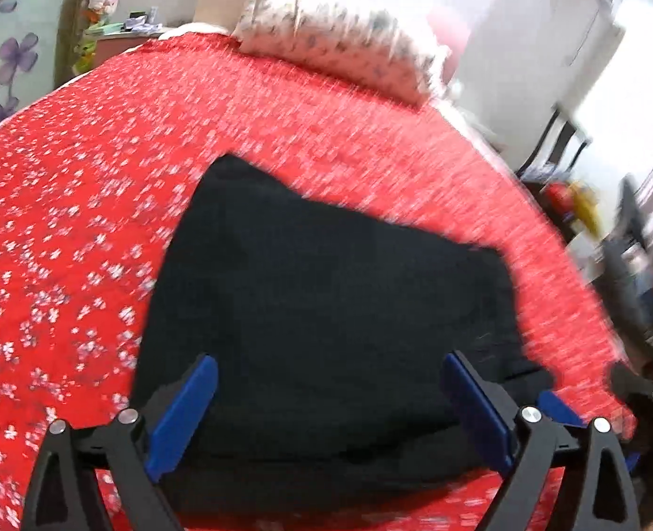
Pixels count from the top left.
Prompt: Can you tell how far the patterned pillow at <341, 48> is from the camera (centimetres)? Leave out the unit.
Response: 72.7

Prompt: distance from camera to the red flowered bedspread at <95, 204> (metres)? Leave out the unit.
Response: 0.198

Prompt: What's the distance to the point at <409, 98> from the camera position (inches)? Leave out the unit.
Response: 34.3

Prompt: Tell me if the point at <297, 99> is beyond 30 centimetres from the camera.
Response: yes

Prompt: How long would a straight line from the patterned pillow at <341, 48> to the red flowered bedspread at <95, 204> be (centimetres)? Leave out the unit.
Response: 85.8

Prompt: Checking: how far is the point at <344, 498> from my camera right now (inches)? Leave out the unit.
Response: 4.5

